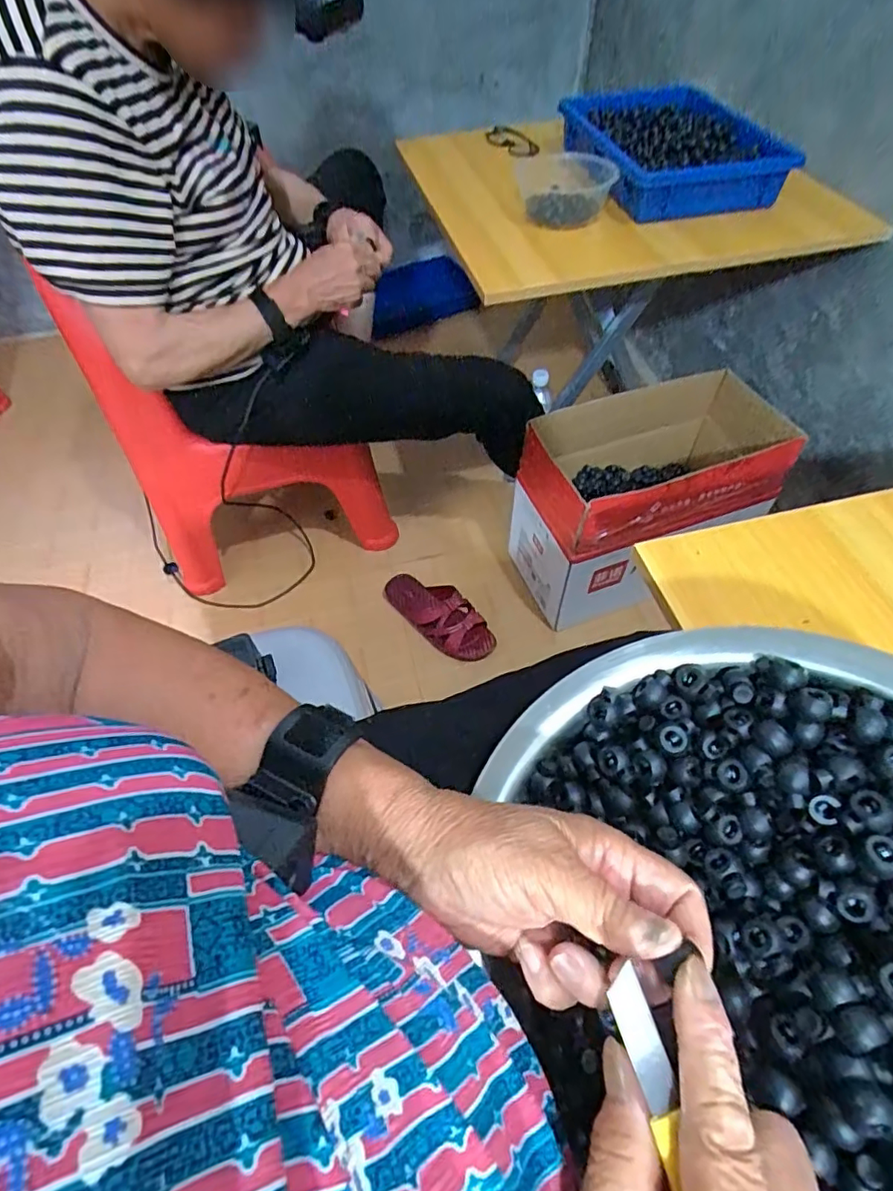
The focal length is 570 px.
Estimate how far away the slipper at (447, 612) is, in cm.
102.3
